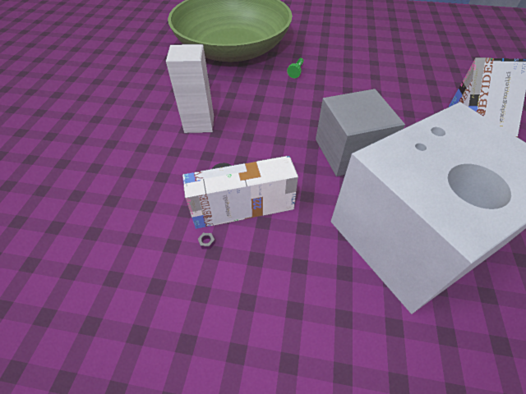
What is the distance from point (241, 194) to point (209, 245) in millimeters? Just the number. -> 39
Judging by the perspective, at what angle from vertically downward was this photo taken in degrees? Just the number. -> 37
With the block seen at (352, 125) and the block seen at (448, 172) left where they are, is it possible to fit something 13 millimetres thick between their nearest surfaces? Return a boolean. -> true
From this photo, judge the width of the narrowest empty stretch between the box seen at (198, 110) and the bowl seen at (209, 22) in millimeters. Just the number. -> 62
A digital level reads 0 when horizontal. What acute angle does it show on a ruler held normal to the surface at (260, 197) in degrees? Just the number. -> 0
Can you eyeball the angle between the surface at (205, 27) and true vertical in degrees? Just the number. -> 55
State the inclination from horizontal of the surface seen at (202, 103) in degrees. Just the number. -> 90
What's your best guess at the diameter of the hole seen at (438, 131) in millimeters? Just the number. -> 8
